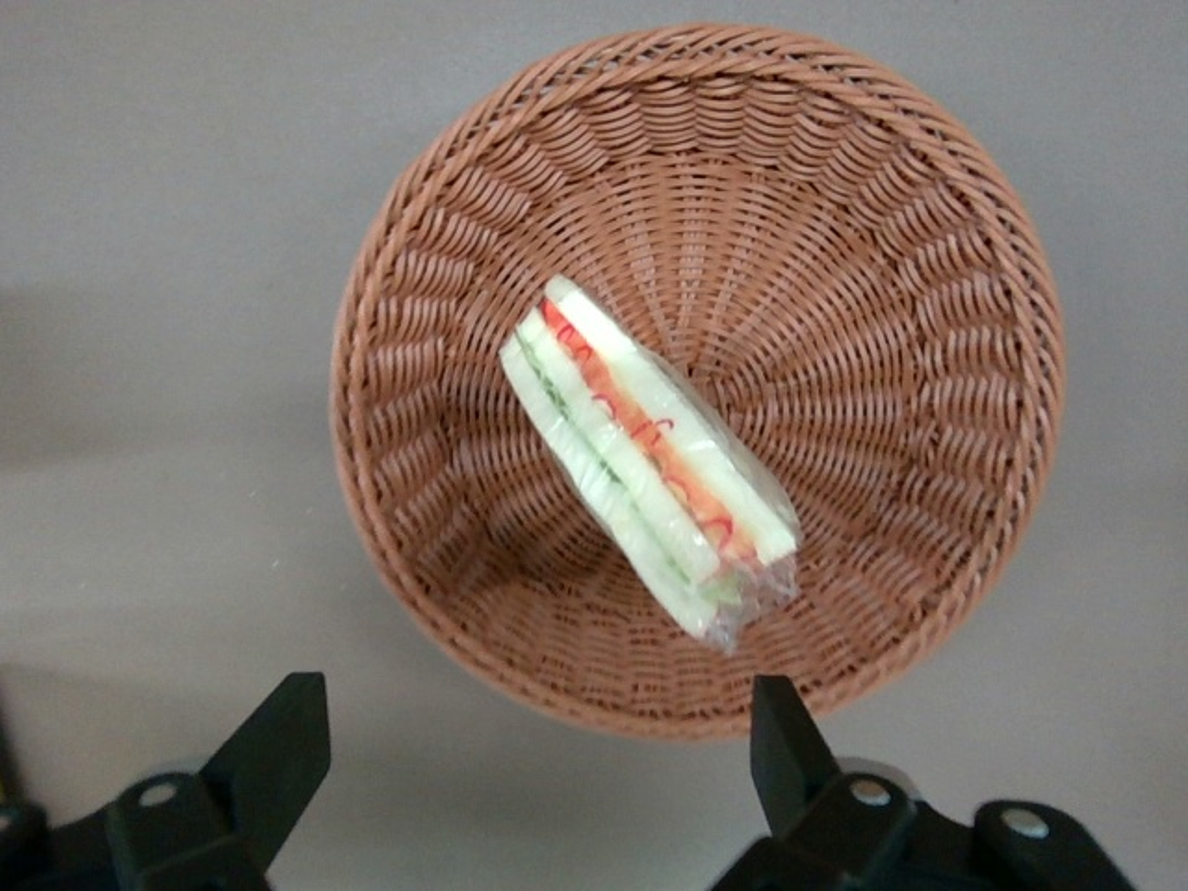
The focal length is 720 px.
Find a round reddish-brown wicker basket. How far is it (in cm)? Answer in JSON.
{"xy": [890, 279], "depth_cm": 31.2}
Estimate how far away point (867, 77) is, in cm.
25.2
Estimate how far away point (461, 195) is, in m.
0.277
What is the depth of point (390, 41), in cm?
30.4
